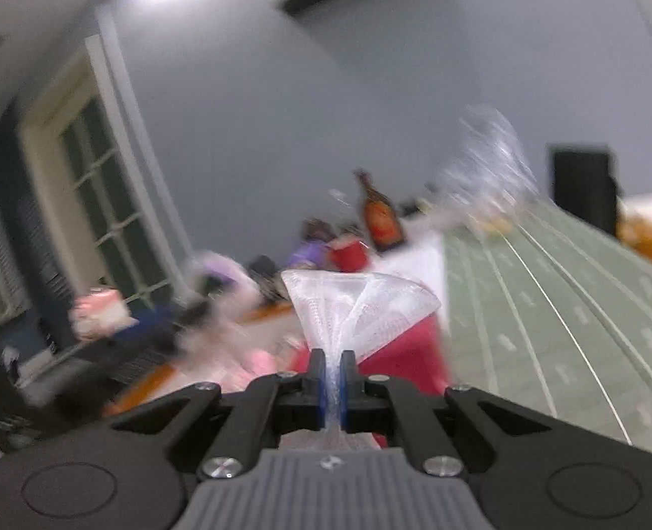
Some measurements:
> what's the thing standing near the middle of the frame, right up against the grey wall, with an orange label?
a dark brown bottle
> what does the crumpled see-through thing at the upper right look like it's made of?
It looks like clear plastic film.
> Between the spot at column 55, row 233 and the spot at column 594, row 184, which is further from where the shot was taken? Reply in plain English.
Farther: the spot at column 55, row 233
> The green grid tablecloth at column 565, row 313 or the spot at column 404, row 419: which one is farther away from the camera? Reply in plain English.
The more distant is the green grid tablecloth at column 565, row 313.
> Assess if the spot at column 455, row 46 is at a larger distance from the camera than the point at column 405, row 353.
yes
> Is it the spot at column 146, row 44 or the spot at column 609, row 212 that's farther from the camera? Reply in plain English.
The spot at column 146, row 44 is farther.
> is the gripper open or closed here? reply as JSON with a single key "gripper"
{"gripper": "closed"}
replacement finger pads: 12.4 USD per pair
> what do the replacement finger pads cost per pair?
They cost 12.4 USD per pair.
